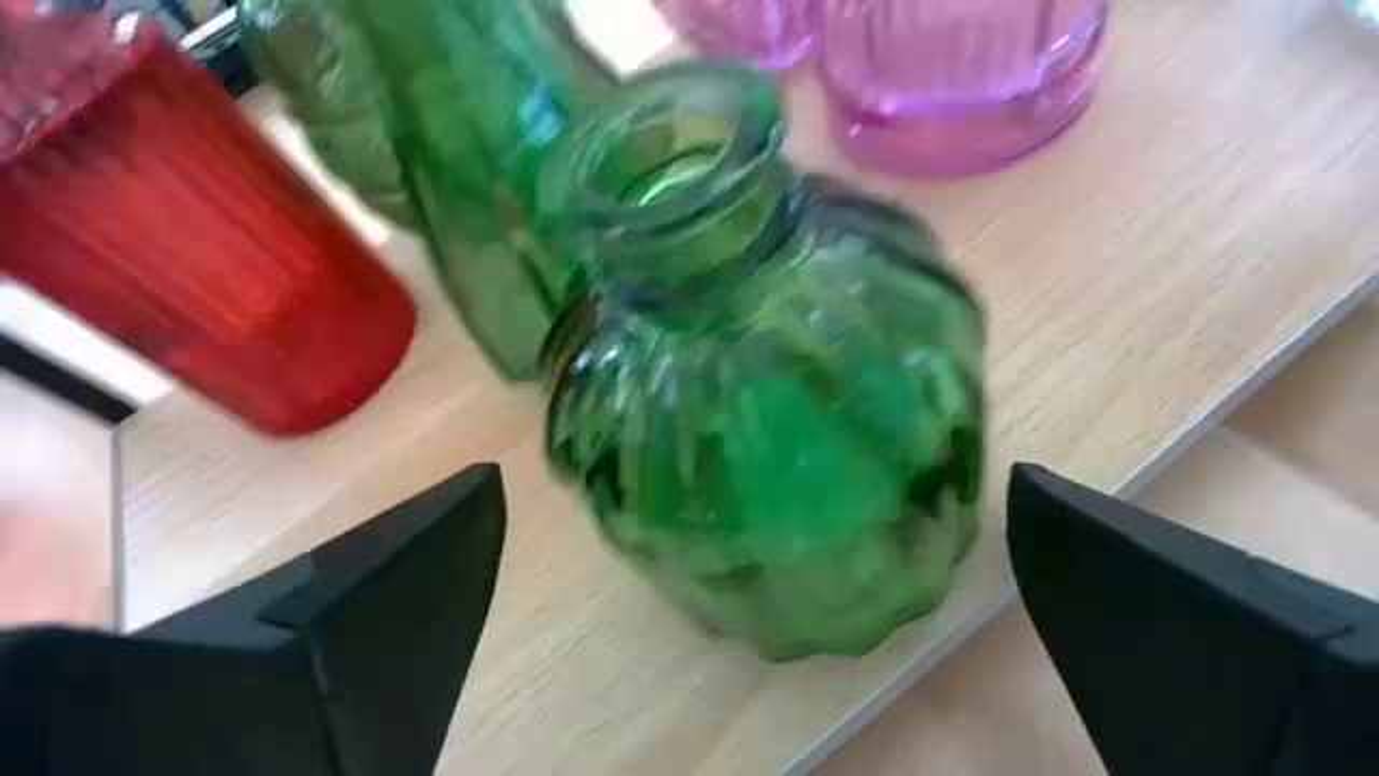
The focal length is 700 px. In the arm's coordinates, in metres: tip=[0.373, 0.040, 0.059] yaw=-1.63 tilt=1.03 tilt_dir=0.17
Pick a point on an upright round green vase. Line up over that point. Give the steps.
Upright round green vase: at (753, 410)
Spot straight below the gripper: (753, 505)
Gap right in the image ~ 0.008 m
Gap up in the image ~ -0.001 m
Image right, in the arm's axes = (cos(yaw), sin(yaw)) = (cos(-1.63), sin(-1.63)) = (-0.059, -0.998)
Image up, in the arm's axes = (-sin(yaw), cos(yaw)) = (0.998, -0.059)
Move = gap right * image right + gap up * image up = 0.008 * (-0.059, -0.998) + (-0.001) * (0.998, -0.059) = (-0.001, -0.008) m
Goal = tip + move = (0.373, 0.040) + (-0.001, -0.008) = (0.372, 0.032) m
Length of the move = sqrt((-0.001)**2 + (-0.008)**2) = 0.008 m
Lined up before the move (within 0.02 m)? 0.008 < 0.02, so yes
